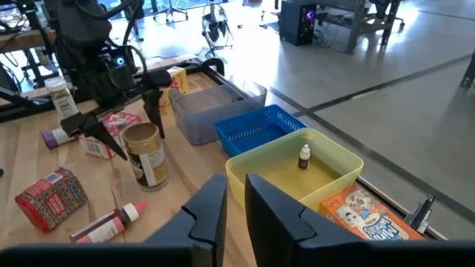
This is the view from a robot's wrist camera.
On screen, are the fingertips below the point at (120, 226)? No.
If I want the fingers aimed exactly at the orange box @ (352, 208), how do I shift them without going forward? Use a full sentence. In its own frame, the gripper should go toward the orange box @ (352, 208) by 7.0 in to the right and 6.3 in down.
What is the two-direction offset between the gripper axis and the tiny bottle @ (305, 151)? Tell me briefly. It's 5.8 in to the right and 5.1 in down.
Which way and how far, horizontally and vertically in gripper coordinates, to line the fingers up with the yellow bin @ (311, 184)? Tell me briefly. Go 6.1 in to the right and 7.1 in down.
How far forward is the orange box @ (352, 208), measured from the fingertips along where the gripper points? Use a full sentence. The forward distance from the fingertips along the gripper's pointing direction to the orange box @ (352, 208) is 8.7 in.
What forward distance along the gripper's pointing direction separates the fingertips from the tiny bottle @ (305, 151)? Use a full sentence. The along-axis distance from the fingertips to the tiny bottle @ (305, 151) works out to 13.8 in.
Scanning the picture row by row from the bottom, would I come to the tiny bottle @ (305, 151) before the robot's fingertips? No.
